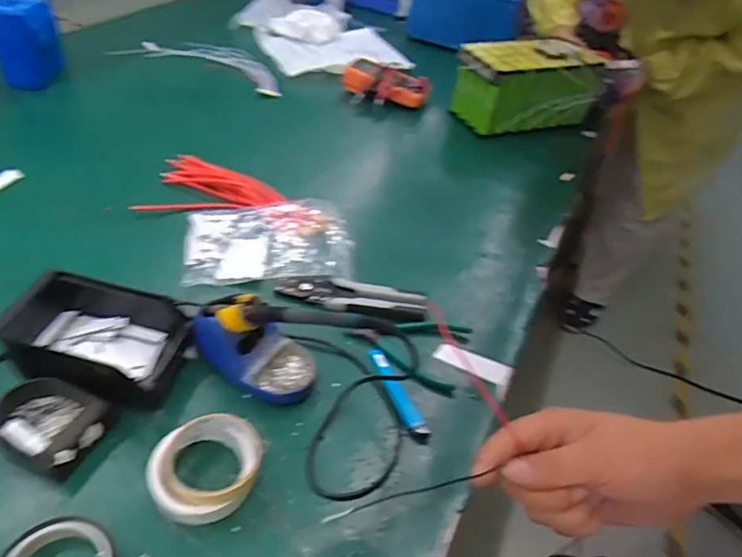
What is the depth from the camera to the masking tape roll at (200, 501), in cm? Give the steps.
Opposite edges: (146, 469), (259, 469)
Real span parallel to the image plane ≈ 10.7 cm
Span in pixels = 259 - 146 = 113 px
Focal length ≈ 530 px
Depth = focal length × real span / span in pixels = 530 × 10.7 / 113 = 50.2 cm
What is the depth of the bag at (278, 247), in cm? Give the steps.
Opposite edges: (183, 252), (353, 241)
Real span parallel to the image plane ≈ 24.2 cm
Span in pixels = √((353 - 183)² + (252 - 241)²) = 170 px
Depth = focal length × real span / span in pixels = 530 × 24.2 / 170 = 75.4 cm
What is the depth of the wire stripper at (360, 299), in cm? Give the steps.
Opposite edges: (274, 285), (427, 309)
Real span parallel to the image plane ≈ 20.3 cm
Span in pixels = √((427 - 274)² + (309 - 285)²) = 155 px
Depth = focal length × real span / span in pixels = 530 × 20.3 / 155 = 69.4 cm
